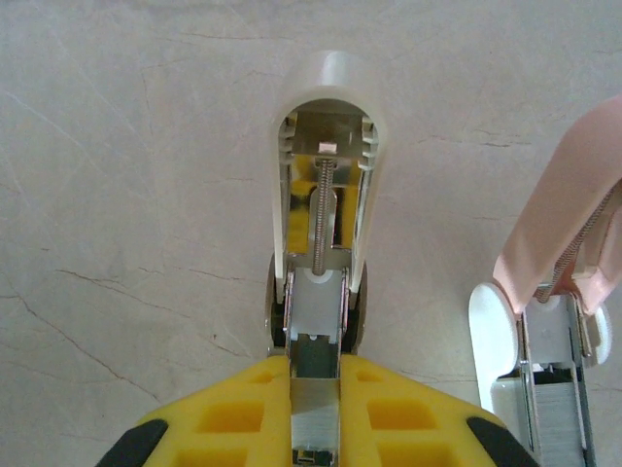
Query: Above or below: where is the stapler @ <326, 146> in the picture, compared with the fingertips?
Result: above
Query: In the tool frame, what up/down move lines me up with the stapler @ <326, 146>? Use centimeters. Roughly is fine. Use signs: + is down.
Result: -5
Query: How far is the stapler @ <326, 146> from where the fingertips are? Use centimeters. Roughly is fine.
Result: 6
